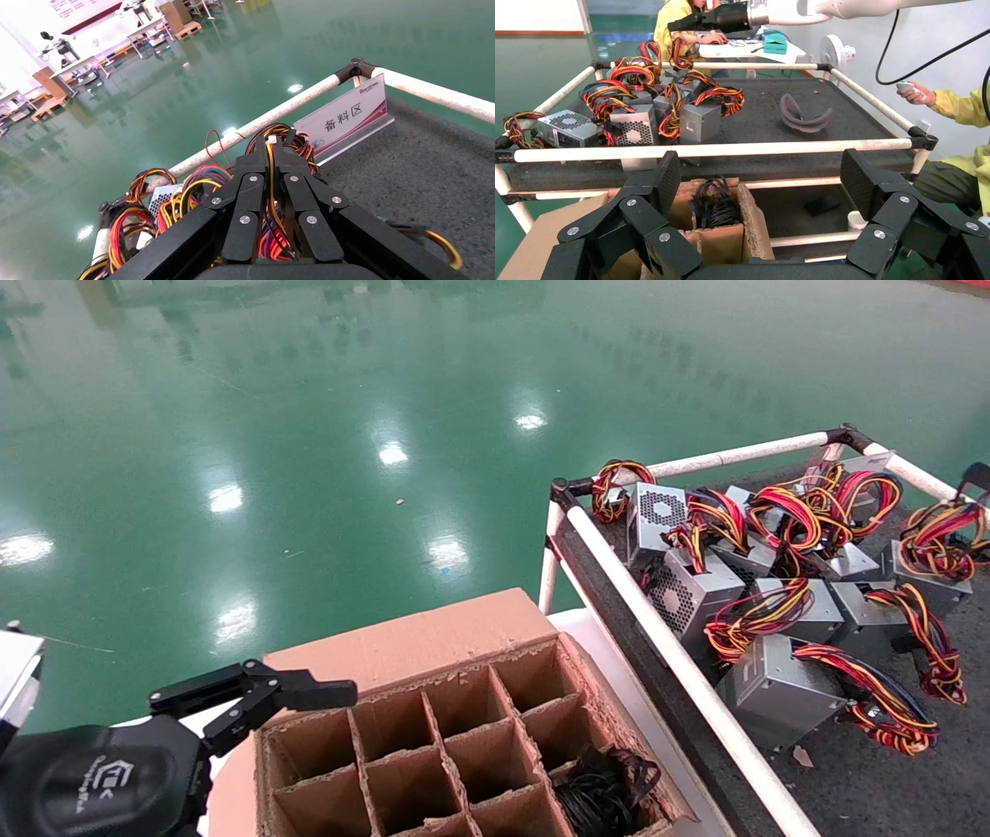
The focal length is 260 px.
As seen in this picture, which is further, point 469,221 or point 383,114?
point 383,114

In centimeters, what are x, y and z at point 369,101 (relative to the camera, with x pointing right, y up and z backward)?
(23.7, 7.5, -49.7)

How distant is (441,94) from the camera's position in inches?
16.51

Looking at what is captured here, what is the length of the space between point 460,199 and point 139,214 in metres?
0.462

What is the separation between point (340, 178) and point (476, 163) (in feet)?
0.661

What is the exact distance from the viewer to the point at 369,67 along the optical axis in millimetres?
557

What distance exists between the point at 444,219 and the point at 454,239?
0.099ft

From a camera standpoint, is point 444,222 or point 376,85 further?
point 376,85

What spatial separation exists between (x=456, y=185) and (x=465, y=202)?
31mm

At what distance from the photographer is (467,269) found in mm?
297

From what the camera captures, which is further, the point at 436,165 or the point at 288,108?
the point at 288,108

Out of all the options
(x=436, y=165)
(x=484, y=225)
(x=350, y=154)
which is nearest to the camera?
(x=484, y=225)

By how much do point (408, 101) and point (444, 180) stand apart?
22.2 cm

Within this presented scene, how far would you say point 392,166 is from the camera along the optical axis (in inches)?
17.48

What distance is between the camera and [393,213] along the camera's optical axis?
380 millimetres

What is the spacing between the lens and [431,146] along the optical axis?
443 millimetres

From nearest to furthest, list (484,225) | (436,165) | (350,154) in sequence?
(484,225) → (436,165) → (350,154)

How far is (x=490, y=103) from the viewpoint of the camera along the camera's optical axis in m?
0.366

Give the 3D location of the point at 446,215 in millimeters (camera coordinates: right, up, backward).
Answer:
(275, -105, -350)

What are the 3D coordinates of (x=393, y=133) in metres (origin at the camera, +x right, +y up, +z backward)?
(0.282, 0.011, -0.495)

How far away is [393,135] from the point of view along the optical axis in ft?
1.619

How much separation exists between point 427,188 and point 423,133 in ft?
0.417

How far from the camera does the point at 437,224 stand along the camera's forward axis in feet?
1.133
